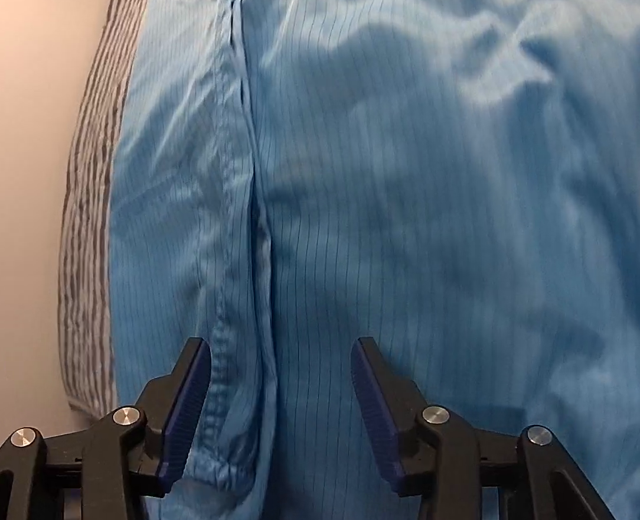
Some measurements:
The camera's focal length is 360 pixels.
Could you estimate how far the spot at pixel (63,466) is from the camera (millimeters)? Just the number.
57

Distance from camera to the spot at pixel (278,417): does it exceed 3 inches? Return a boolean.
true

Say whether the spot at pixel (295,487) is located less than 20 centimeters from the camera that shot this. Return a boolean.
true

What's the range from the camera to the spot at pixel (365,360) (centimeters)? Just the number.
10.5

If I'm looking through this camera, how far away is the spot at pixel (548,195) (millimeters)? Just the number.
87

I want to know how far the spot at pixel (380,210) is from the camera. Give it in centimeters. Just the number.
11.8

